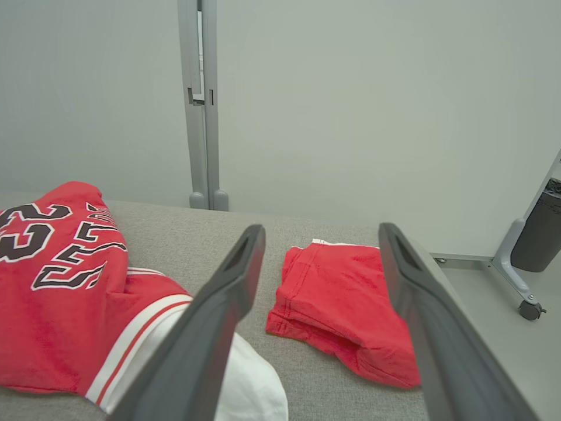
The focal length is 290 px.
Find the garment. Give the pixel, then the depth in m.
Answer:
[37, 292], 0.252 m

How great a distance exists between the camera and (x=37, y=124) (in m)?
0.72

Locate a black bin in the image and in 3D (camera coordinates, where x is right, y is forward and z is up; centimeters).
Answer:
(554, 225), at (91.1, 84.9, -5.2)

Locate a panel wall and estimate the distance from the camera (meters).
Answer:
(346, 104), 0.669 meters

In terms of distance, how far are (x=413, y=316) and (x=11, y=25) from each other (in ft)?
2.96

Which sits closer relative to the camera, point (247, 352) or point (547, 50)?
point (247, 352)

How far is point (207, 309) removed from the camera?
7.4 centimetres

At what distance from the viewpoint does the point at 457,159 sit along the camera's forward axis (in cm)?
72.9

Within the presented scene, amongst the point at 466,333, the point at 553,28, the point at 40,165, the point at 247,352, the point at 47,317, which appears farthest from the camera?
the point at 40,165

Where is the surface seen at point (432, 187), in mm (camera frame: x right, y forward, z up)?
(431, 777, 64)

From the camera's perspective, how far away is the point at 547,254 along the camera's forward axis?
91.9 centimetres

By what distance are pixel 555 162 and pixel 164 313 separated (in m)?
1.02

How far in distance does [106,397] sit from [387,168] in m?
0.72

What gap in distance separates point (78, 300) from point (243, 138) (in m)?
0.54

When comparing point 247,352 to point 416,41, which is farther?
point 416,41

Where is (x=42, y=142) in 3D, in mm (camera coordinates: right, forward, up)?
(-574, 739, 164)

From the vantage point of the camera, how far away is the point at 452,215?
32.43 inches

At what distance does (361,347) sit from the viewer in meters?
0.23

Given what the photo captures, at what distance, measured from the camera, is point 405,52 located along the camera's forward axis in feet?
1.99

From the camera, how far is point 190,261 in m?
0.35
